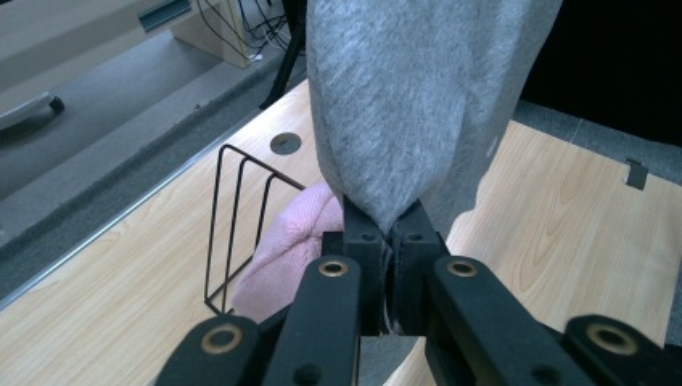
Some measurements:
How far is the spot at pixel x=618, y=211 from where the picture was taken, in cm?
approximately 44.6 cm
Is it more than 20 cm from the camera to the spot at pixel x=271, y=150? True or false?
true
How far away does the spot at pixel x=377, y=288 sit from the point where this was shot, in cm?
approximately 8.1 cm
Find the depth of the spot at pixel x=383, y=201. I need it in cm.
approximately 9.3 cm
i need the depth for the spot at pixel x=404, y=222
I need it in cm.
approximately 8.9 cm
Check whether the spot at pixel x=156, y=150 lies at a greater depth than the spot at pixel x=90, y=312. True or false?
true
